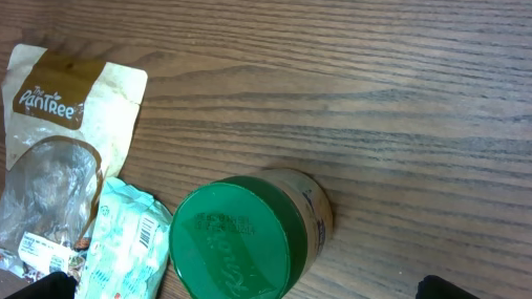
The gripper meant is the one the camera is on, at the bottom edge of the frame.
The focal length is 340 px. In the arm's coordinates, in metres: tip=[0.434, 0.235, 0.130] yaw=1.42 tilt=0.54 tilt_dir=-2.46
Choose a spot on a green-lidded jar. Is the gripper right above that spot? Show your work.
Green-lidded jar: at (251, 227)
Spot straight below the gripper: (340, 207)
Gap right in the picture ≈ -0.025 m
Gap up in the picture ≈ 0.003 m
Picture right, in the arm's axes = (cos(yaw), sin(yaw)) = (cos(1.42), sin(1.42)) = (0.150, 0.989)
Picture up, in the arm's axes = (-sin(yaw), cos(yaw)) = (-0.989, 0.150)
Move = gap right × picture right + gap up × picture up = -0.025 × (0.150, 0.989) + 0.003 × (-0.989, 0.150) = (-0.007, -0.024) m
New position = tip + move = (0.434, 0.235) + (-0.007, -0.024) = (0.427, 0.211) m
Length of the move = √((-0.007)² + (-0.024)²) = 0.025 m
Lined up (within 0.02 m)? 0.025 ≥ 0.02, so no
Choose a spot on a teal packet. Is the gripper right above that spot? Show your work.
Teal packet: at (127, 256)
Spot straight below the gripper: (340, 207)
Gap right in the picture ≈ -0.166 m
Gap up in the picture ≈ -0.053 m
Picture right, in the arm's axes = (cos(yaw), sin(yaw)) = (cos(1.42), sin(1.42)) = (0.150, 0.989)
Picture up, in the arm's axes = (-sin(yaw), cos(yaw)) = (-0.989, 0.150)
Move = gap right × picture right + gap up × picture up = -0.166 × (0.150, 0.989) + (-0.053) × (-0.989, 0.150) = (0.028, -0.172) m
New position = tip + move = (0.434, 0.235) + (0.028, -0.172) = (0.462, 0.063) m
Length of the move = √(0.028² + (-0.172)²) = 0.174 m
Lined up (within 0.02 m)? 0.174 ≥ 0.02, so no
